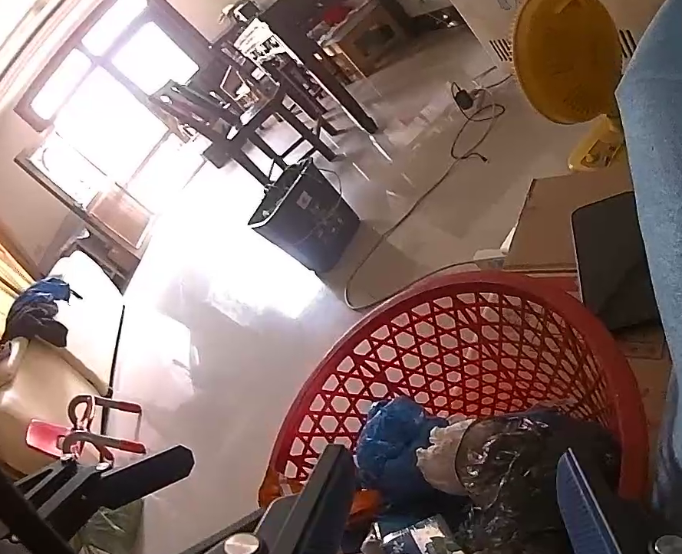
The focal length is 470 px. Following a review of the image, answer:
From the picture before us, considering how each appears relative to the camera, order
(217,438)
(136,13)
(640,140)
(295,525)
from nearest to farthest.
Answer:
(295,525)
(640,140)
(217,438)
(136,13)

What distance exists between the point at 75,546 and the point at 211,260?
177.5cm

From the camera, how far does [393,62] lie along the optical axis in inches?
111.56

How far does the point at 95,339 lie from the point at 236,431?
7.679 feet

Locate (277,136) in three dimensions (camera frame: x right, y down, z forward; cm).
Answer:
(-45.8, -94.2, 308.9)

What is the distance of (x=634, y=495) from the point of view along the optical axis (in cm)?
13.2

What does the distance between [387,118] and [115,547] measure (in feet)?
7.75

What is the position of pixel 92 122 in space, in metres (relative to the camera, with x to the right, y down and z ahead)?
(-2.722, -1.670, 4.356)

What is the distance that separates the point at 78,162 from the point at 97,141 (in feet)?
0.95

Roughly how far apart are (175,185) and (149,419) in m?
3.05

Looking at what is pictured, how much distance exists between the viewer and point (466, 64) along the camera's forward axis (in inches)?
78.00

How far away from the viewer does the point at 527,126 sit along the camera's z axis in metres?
1.34

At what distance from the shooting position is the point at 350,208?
1684 mm

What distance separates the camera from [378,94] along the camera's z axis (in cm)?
255.4

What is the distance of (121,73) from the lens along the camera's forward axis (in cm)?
437.3

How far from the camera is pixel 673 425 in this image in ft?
0.45

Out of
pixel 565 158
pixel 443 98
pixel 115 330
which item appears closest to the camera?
pixel 565 158

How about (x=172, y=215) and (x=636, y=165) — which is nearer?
(x=636, y=165)

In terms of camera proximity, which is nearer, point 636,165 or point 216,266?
point 636,165

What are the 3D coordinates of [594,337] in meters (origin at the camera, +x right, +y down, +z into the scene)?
(0.110, 0.025, 0.185)

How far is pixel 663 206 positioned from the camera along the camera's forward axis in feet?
0.49

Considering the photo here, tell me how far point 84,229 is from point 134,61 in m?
1.81

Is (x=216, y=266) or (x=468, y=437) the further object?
(x=216, y=266)
